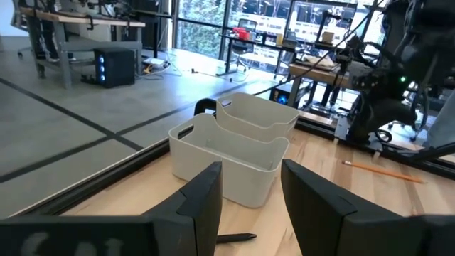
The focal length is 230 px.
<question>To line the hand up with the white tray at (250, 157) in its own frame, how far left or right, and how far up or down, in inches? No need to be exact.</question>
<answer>Move the gripper 1 inch right and 7 inches down.</answer>
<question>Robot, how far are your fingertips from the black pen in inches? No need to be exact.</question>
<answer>9 inches.</answer>
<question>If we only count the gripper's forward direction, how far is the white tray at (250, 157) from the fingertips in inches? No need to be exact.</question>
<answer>It's 13 inches.</answer>
